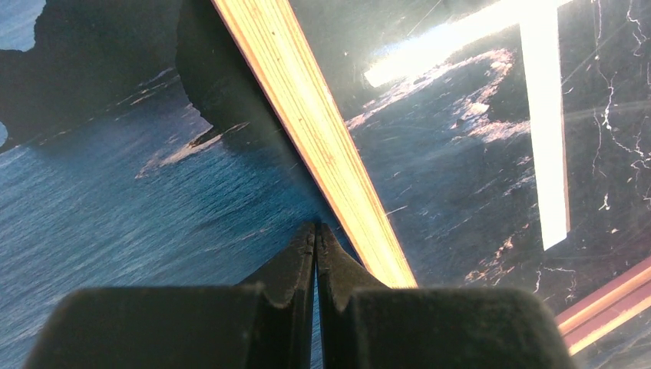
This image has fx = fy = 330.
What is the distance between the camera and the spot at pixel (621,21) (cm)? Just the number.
15.3

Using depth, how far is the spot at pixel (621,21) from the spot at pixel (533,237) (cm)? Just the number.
11.8

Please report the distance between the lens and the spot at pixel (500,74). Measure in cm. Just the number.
14.3

